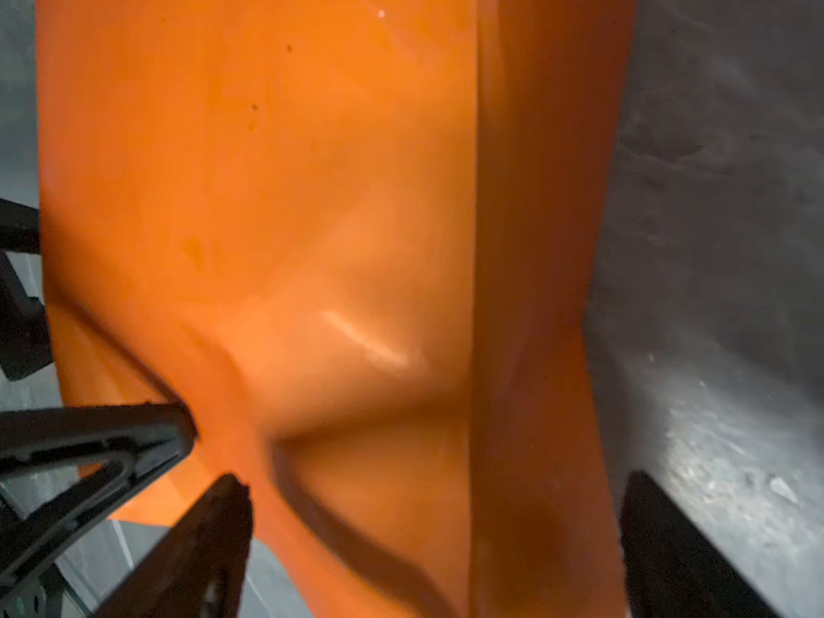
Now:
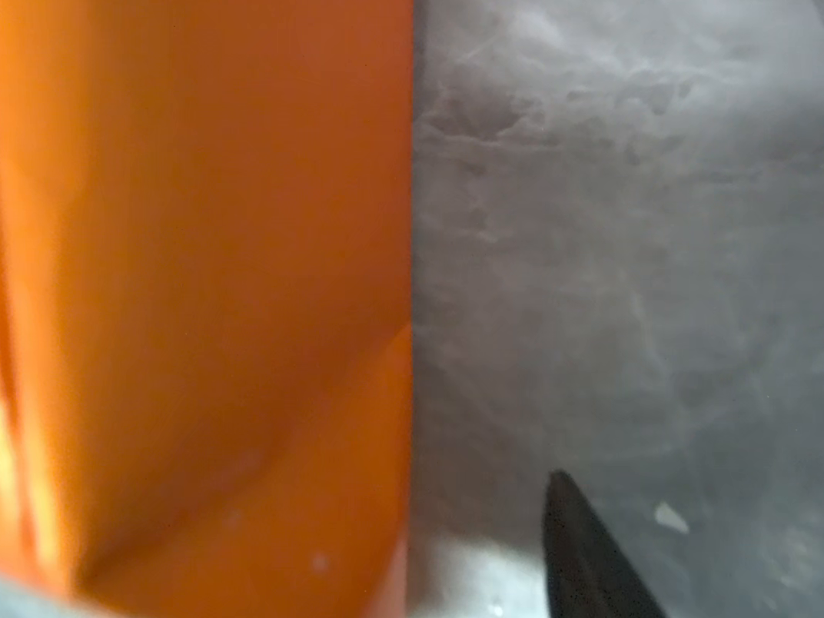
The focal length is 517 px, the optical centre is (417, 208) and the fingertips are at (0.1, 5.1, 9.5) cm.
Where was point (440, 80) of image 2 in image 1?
[634, 106]
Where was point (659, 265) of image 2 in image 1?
[810, 290]
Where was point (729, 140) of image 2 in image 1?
out of view
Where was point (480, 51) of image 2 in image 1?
[674, 87]
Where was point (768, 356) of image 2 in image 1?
out of view
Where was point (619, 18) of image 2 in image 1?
[811, 78]
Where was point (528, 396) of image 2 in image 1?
[671, 370]
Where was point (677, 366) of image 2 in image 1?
[811, 373]
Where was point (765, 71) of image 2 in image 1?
out of view
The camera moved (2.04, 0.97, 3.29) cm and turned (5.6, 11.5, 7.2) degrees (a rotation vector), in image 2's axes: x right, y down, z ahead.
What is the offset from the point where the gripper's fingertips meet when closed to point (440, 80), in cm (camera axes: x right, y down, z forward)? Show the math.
Same point in image 1: (634, 106)
Lens distortion: small
With the camera's turn undone = (634, 106) rotated by (-5.6, -11.5, -7.2) degrees = (508, 144)
Shift in x = 508 − 440 = 68 px
Pixels from centre = 508 − 417 = 91 px
Depth = (focal length × move right − pixels from centre × move ahead) / shift = (517 × 2.04 − 91 × 3.29) / 68 = (1054.68 − 299.39) / 68 = 755.29 / 68 = 11.1 cm
Right of the camera ≈ 0.5 cm
Down from the camera ≈ -2.5 cm
From the fingertips = (right, down, depth) − fingertips = (0.5, -2.5, 11.1) − (0.1, 5.1, 9.5) = (0.4, -7.6, 1.6) cm
Between the fingers? no
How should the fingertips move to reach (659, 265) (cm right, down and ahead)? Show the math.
Same point in image 1: (810, 290)
Lens distortion: small, but non-square pixels can throw off triangulation
Estimated depth ≈ 9.6 cm
Right of the camera = (x − centre x) × depth / focal length = (659 − 417) × 9.6 / 517 = 4.5 cm
Down from the camera = (y − centre y) × depth / focal length = (265 − 208) × 9.6 / 517 = 1.1 cm
From the fingertips = (right, down, depth) − fingertips = (4.5, 1.1, 9.6) − (0.1, 5.1, 9.5) = (4.4, -4.0, 0.1) cm
Between the fingers? no
